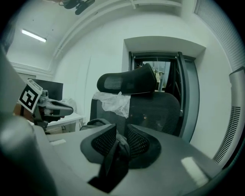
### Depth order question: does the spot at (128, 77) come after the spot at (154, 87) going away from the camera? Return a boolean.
true

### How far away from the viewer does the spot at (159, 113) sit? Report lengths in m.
0.186

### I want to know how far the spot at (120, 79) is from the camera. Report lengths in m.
0.330

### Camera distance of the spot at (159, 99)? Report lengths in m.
0.202

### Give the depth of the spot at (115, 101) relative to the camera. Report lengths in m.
0.301

